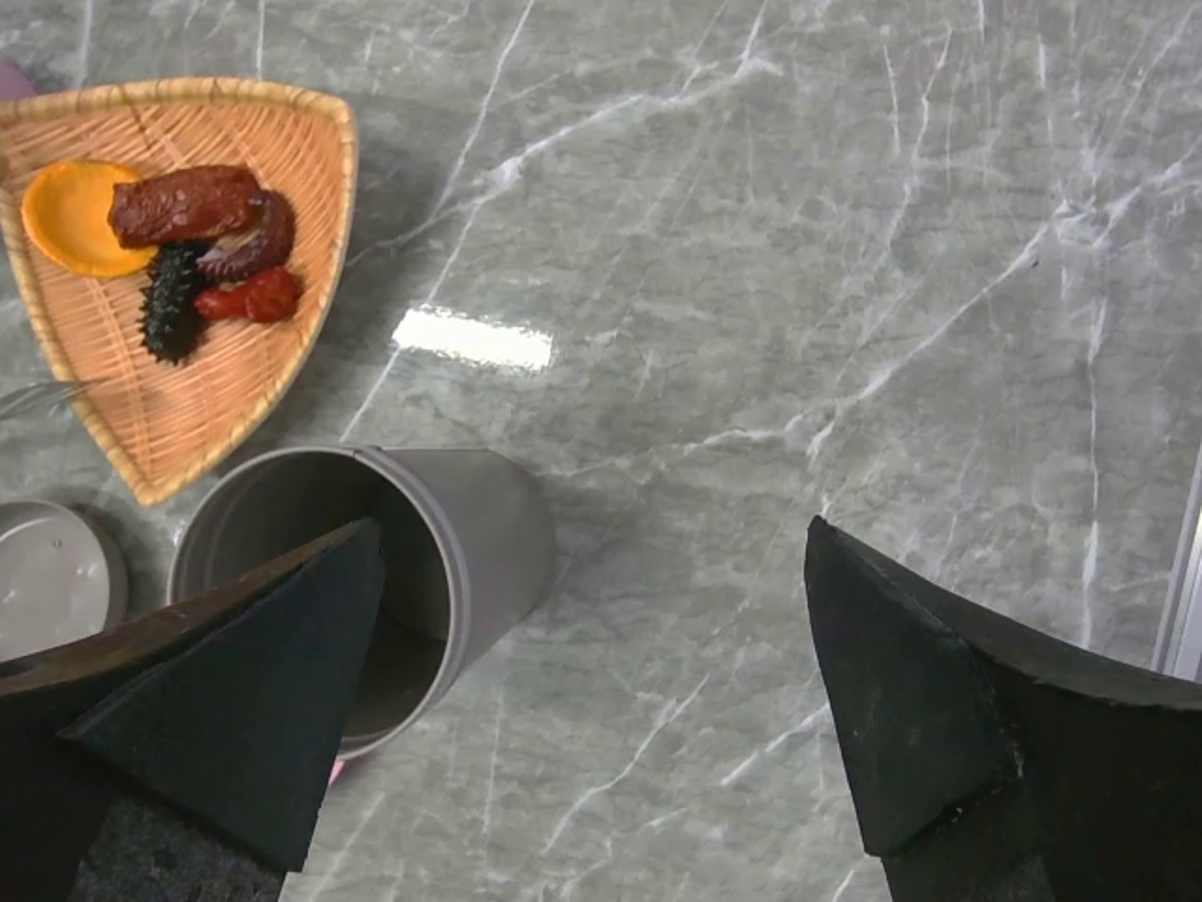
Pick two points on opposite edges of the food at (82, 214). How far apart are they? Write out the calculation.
Actual span: about 6.0 cm
Opposite edges: (73, 159), (93, 274)
Apparent span = sqrt((93 - 73)^2 + (274 - 159)^2) = 117 px
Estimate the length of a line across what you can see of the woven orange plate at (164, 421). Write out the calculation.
Actual span: about 21.2 cm
Opposite edges: (178, 79), (178, 491)
Apparent span = 491 - 79 = 412 px
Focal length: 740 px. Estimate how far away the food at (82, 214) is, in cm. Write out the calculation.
Depth = focal length * actual span / apparent span = 740 * 6.0 / 117 = 37.9 cm
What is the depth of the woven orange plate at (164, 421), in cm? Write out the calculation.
Depth = focal length * actual span / apparent span = 740 * 21.2 / 412 = 38.1 cm
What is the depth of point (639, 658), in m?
0.39
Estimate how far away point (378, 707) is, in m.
0.27
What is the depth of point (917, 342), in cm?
37.1
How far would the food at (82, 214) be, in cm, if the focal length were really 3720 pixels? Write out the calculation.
Depth = focal length * actual span / apparent span = 3720 * 6.0 / 117 = 190.8 cm
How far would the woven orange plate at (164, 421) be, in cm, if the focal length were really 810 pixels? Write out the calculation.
Depth = focal length * actual span / apparent span = 810 * 21.2 / 412 = 41.7 cm
